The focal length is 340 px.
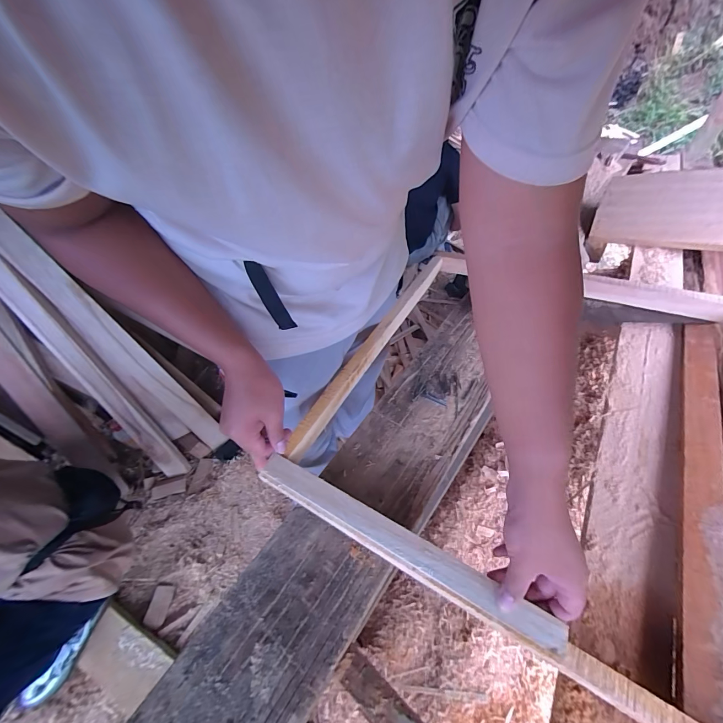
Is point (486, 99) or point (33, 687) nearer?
point (486, 99)

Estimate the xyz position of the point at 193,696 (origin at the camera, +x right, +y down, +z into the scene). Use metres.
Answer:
(-0.182, 0.362, 0.365)

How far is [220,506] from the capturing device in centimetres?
111.0

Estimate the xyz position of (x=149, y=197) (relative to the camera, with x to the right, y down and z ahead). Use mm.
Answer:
(-153, -118, 244)

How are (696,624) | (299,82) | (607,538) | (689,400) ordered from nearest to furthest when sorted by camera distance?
(299,82) → (696,624) → (607,538) → (689,400)

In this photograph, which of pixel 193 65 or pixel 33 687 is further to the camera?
pixel 33 687

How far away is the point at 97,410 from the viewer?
1375 mm

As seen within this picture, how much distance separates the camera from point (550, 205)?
26.7 cm

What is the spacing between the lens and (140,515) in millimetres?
1097

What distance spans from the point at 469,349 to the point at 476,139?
43.1 cm

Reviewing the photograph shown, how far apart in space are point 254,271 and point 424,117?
22.7 centimetres

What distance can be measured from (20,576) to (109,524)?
0.17 metres

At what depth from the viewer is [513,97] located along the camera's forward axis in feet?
0.76

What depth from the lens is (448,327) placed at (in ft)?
2.27

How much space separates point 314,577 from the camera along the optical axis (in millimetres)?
425

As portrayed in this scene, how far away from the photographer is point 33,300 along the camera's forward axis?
0.94 m

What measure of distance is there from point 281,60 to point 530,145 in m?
0.17

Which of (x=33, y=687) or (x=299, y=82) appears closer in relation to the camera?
(x=299, y=82)

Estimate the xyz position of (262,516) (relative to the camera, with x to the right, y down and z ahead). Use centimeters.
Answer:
(-32.3, 50.3, 109.3)

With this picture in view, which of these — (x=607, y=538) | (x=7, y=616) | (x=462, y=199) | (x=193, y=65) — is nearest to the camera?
(x=193, y=65)

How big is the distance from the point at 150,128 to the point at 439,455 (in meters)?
0.49

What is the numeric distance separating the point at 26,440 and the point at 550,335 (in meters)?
1.62

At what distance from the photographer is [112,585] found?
0.80m
